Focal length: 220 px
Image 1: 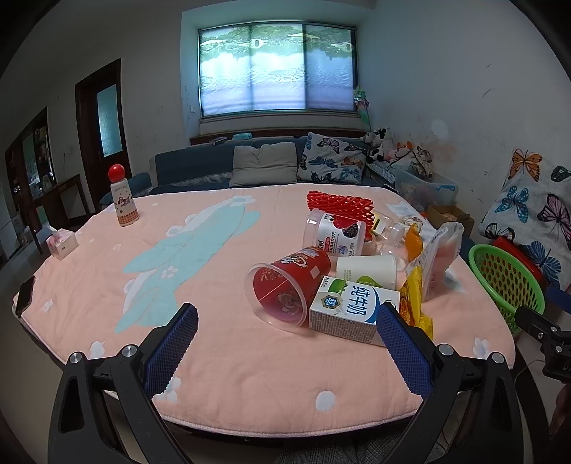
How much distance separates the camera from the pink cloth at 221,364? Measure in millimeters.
around 225 mm

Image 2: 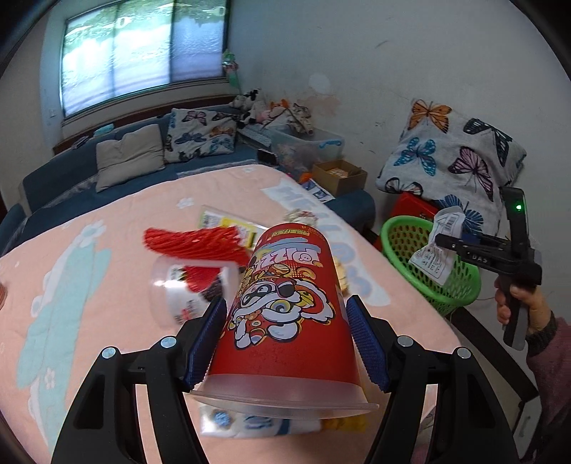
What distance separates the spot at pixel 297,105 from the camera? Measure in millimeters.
around 1388 mm

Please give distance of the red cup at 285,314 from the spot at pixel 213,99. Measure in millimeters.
around 2441 mm

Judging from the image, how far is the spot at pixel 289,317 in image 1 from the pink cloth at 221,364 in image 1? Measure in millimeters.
around 111 mm

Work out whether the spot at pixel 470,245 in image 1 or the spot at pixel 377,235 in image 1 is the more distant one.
the spot at pixel 470,245 in image 1

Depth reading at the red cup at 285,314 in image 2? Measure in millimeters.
around 88 mm

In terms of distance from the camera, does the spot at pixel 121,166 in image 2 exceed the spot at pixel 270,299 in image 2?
yes

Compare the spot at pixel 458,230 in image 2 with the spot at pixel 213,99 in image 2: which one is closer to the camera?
the spot at pixel 458,230 in image 2

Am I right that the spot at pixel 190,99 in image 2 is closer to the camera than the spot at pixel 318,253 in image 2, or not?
no

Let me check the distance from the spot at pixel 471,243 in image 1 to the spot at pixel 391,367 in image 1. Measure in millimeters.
around 1203 mm

